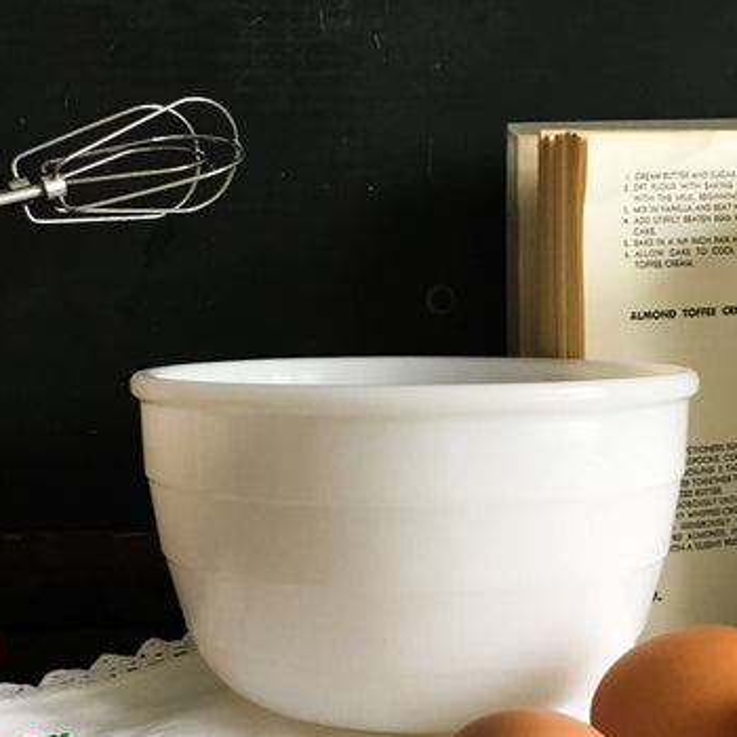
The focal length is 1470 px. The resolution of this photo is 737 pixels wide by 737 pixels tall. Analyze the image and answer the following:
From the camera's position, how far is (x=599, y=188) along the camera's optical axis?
0.75 meters

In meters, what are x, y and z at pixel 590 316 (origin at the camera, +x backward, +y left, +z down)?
(-0.76, -0.11, -0.03)

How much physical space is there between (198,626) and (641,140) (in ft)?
1.09

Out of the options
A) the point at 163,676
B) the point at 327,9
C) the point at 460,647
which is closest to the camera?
the point at 460,647

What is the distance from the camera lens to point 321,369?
2.55 feet

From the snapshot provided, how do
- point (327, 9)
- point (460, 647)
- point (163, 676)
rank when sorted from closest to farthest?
1. point (460, 647)
2. point (163, 676)
3. point (327, 9)

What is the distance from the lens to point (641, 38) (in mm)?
882

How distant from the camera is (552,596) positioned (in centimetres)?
61

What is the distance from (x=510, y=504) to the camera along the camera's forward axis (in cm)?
59

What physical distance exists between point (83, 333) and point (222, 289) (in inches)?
3.4

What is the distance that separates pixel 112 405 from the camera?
89 cm

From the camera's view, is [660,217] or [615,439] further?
[660,217]

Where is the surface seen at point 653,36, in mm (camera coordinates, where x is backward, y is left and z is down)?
(-883, -171, -199)

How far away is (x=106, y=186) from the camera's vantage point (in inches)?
34.5

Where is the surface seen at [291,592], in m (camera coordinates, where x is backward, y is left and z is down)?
(-0.61, 0.03, 0.09)

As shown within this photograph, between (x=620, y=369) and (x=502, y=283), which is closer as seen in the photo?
(x=620, y=369)

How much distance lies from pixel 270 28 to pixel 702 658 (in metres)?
0.47

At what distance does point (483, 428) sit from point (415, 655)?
0.10m

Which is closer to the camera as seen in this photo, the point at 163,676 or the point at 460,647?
the point at 460,647

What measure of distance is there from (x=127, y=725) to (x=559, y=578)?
0.21 metres

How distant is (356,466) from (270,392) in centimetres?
5

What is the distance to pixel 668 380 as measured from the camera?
0.63 metres

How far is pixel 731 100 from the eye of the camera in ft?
2.91
